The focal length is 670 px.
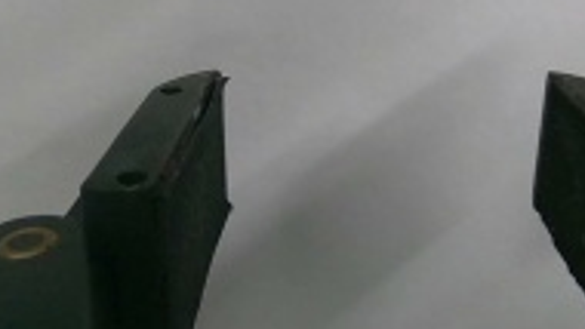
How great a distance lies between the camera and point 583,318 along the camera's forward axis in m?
0.126

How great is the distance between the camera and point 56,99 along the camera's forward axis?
13.0 cm

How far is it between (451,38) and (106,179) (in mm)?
80

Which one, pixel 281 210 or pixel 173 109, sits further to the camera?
pixel 281 210

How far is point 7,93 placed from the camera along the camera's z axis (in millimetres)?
131

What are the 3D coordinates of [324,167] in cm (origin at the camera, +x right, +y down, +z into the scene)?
(0.6, 0.0, 12.8)

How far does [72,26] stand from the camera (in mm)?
131

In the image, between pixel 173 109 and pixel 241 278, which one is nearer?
pixel 173 109

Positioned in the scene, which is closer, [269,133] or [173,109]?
[173,109]

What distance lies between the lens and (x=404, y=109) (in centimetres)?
12.8

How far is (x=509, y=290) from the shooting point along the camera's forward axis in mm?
127

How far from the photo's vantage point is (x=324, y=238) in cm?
12.8

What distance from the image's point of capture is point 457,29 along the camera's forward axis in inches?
5.05

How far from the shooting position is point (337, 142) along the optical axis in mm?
129

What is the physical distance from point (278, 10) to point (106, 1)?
34mm

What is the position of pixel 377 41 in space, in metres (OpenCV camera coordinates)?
(0.017, -0.024, 0.129)

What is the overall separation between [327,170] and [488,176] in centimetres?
3.1

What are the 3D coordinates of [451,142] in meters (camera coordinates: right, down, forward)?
(0.031, -0.004, 0.128)

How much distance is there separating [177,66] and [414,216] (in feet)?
0.177

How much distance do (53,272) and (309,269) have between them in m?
0.068
